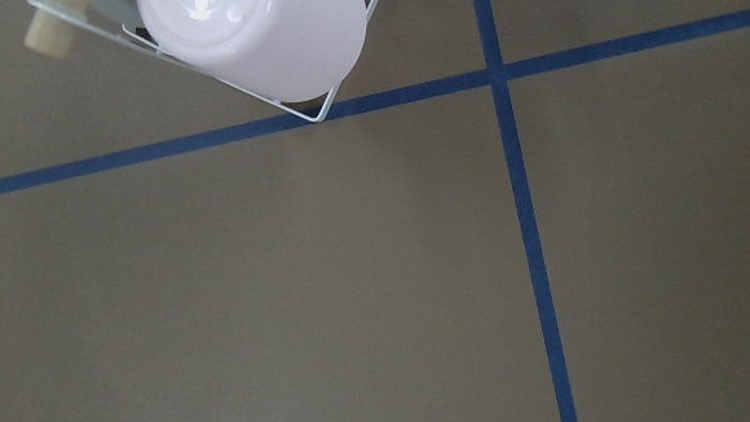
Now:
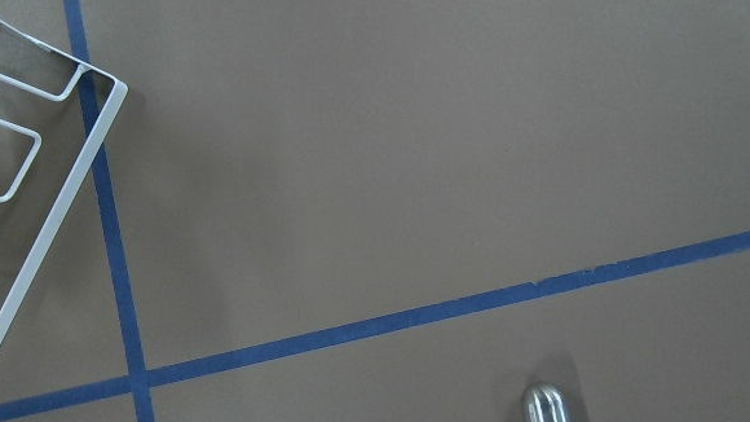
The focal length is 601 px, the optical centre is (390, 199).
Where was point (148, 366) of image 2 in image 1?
[505, 60]
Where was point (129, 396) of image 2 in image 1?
[488, 89]
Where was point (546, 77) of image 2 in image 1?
out of view
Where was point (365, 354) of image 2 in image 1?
[722, 46]
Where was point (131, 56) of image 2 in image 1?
out of view
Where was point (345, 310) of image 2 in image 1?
[704, 3]
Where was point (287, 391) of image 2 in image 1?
[643, 82]
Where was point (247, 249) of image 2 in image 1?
out of view
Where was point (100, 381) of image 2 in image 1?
[458, 74]
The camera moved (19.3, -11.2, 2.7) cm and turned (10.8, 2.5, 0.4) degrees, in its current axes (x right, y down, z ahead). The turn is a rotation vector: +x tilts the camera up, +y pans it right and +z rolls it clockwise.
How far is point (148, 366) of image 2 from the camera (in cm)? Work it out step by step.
Match in image 1: (505, 60)
Lens distortion: small
With the camera's turn undone = (505, 60) rotated by (-10.8, -2.5, -0.4) degrees = (475, 176)
Disparity in x = 475 − 148 = 327 px
Pixels from centre = 475 − 390 = 85 px
Depth = (focal length × move right − pixels from centre × move ahead) / disparity = (601 × 19.3 − 85 × 2.7) / 327 = (11599.3 − 229.5) / 327 = 11369.8 / 327 = 34.8 cm
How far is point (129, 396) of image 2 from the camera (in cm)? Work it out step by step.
Match in image 1: (488, 89)
Lens distortion: small
With the camera's turn undone = (488, 89) rotated by (-10.8, -2.5, -0.4) degrees = (459, 203)
Disparity in x = 459 − 129 = 330 px
Pixels from centre = 459 − 390 = 69 px
Depth = (focal length × move right − pixels from centre × move ahead) / disparity = (601 × 19.3 − 69 × 2.7) / 330 = (11599.3 − 186.3) / 330 = 11413 / 330 = 34.6 cm
